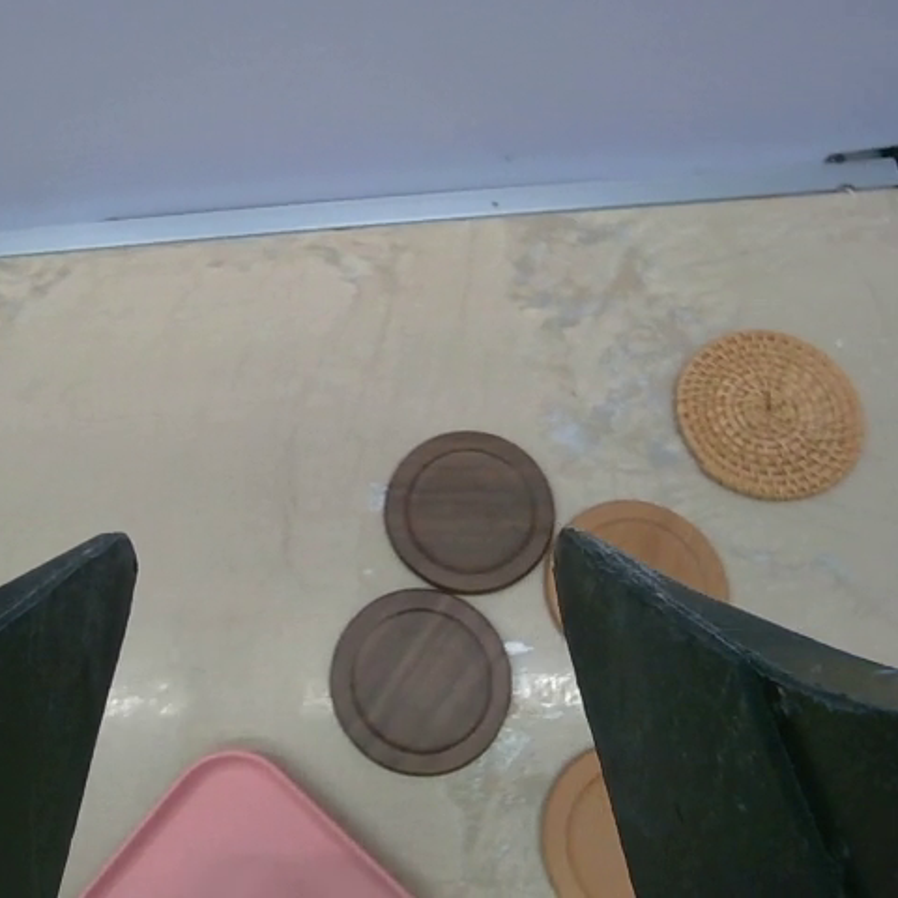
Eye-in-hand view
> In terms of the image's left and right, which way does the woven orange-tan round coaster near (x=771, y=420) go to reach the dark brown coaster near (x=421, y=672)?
left
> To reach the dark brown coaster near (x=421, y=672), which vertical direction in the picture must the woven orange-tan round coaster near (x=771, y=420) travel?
down
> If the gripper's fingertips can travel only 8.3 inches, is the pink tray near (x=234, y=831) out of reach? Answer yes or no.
Yes.
